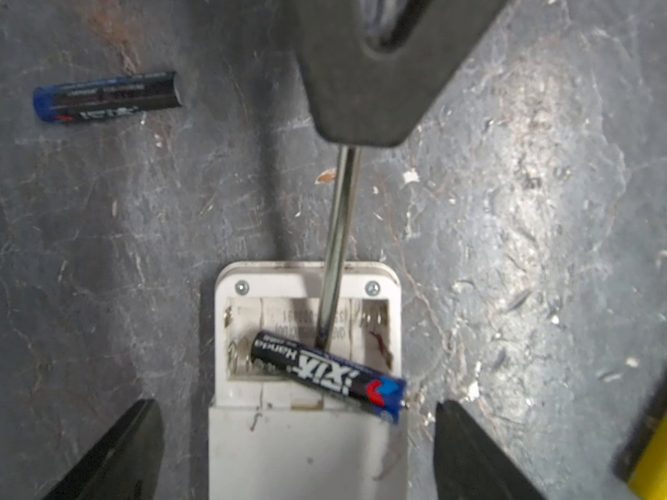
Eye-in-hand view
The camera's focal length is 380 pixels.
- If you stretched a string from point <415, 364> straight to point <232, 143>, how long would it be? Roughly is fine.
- 0.09 m
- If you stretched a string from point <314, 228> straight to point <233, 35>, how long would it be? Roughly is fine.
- 0.06 m
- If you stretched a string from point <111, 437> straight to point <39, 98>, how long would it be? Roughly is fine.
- 0.09 m
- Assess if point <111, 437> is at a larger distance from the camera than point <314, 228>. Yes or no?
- no
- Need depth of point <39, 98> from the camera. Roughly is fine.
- 0.10 m
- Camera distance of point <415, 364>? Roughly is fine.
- 0.12 m
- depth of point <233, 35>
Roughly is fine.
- 0.11 m
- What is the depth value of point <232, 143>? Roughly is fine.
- 0.11 m
